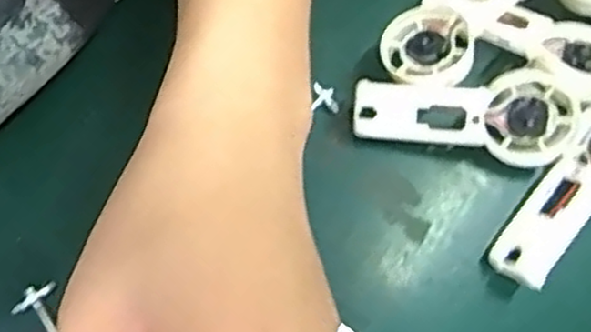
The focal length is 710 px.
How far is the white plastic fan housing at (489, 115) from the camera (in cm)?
31.4
